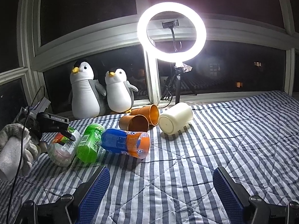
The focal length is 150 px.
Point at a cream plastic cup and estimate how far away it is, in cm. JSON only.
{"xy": [175, 117], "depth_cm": 43.3}
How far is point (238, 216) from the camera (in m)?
0.066
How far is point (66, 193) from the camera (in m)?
0.271
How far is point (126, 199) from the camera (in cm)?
26.2
